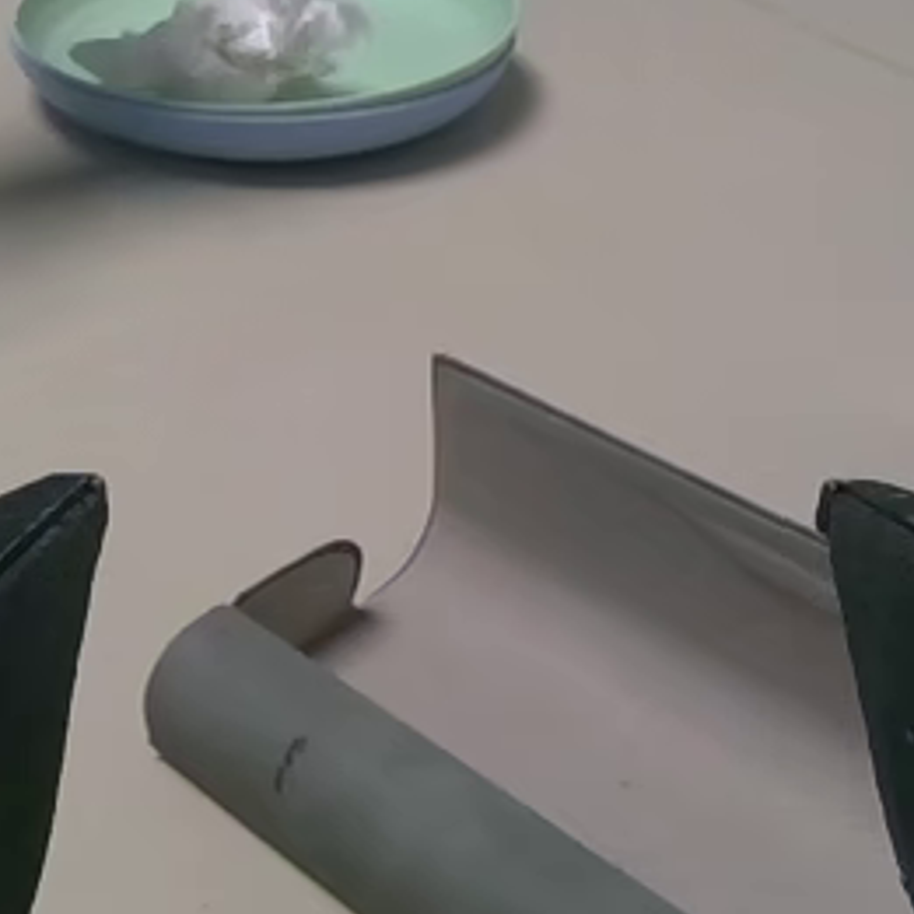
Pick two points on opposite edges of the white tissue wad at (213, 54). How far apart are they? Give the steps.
Actual span ≈ 8.7 cm
Edge pixels: (120, 90), (356, 1)
Span in the image = √((356 − 120)² + (90 − 1)²) = 252 px
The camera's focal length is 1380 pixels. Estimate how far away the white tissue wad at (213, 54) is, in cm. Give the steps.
Distance from the camera = focal length × actual span ÷ span in the image = 1380 × 8.7 ÷ 252 = 47.6 cm
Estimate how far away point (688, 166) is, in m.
0.476
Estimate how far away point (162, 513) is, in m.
0.311
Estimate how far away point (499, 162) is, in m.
0.475
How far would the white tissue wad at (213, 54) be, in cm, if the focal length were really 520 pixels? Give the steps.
Distance from the camera = focal length × actual span ÷ span in the image = 520 × 8.7 ÷ 252 = 18.0 cm
